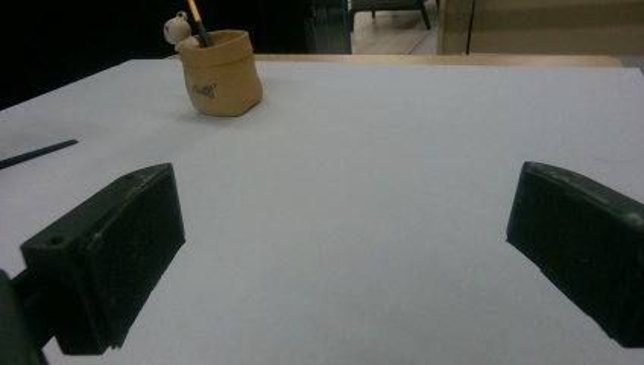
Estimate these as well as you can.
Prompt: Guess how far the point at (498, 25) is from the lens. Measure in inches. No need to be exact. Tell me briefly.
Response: Around 53 inches.

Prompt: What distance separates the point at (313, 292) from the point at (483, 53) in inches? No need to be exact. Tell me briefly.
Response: They're about 61 inches apart.

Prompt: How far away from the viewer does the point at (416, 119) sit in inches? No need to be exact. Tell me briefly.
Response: Close to 12 inches.

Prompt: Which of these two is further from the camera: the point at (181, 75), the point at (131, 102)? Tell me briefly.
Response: The farther one is the point at (181, 75).

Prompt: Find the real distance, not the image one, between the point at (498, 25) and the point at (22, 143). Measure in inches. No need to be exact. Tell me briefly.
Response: About 61 inches.

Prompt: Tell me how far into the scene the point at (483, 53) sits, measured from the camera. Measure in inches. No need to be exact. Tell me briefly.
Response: It's about 56 inches away.

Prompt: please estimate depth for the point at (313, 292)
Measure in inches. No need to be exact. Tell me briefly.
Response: Roughly 7 inches.

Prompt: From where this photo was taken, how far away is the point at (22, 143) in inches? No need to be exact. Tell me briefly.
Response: The point at (22, 143) sits about 16 inches away.

